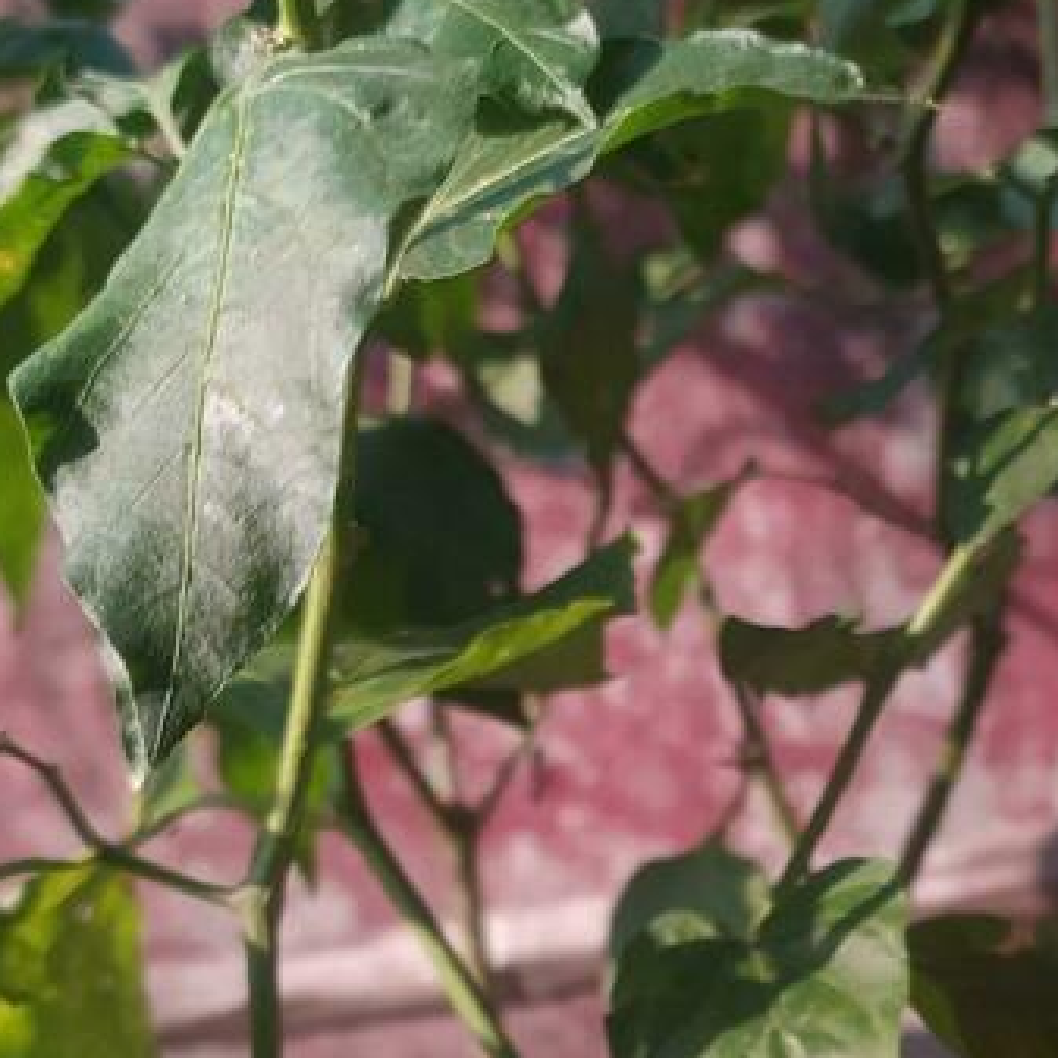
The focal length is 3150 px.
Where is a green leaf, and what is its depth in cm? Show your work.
Pixel: (233, 368)
Edges: (133, 758), (372, 36)
Size in pixels = √((372 − 133)² + (758 − 36)²) = 761 px
Physical size ≈ 5.8 cm
Depth = focal length × physical size / size in pixels = 3150 × 5.8 / 761 = 24.0 cm
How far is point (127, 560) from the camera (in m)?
0.237
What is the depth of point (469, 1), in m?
0.261
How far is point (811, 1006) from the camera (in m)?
0.309
